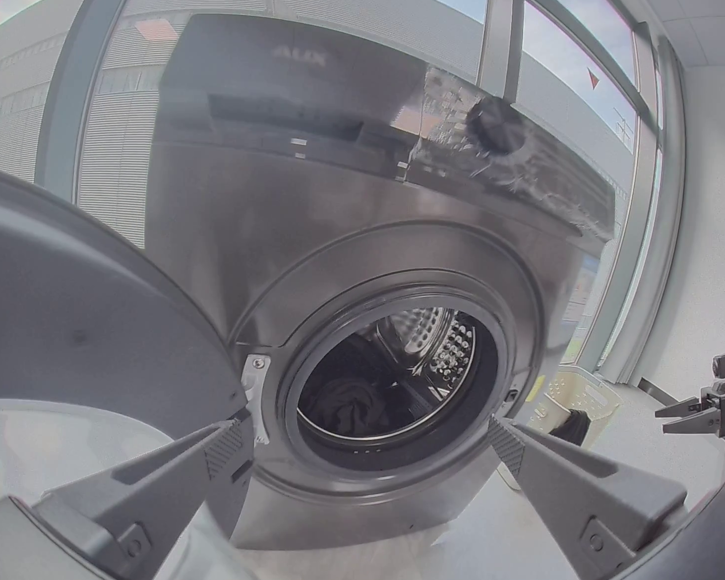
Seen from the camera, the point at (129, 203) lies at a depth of 0.149 m.
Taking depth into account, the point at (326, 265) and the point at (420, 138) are 0.134 m apart.
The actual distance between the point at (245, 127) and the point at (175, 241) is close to 0.103 m.
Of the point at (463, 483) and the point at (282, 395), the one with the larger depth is the point at (463, 483).
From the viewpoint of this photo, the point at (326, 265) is 0.225 m away.
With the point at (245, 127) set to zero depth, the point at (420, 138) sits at 0.028 m.
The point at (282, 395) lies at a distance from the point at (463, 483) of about 0.431 m.
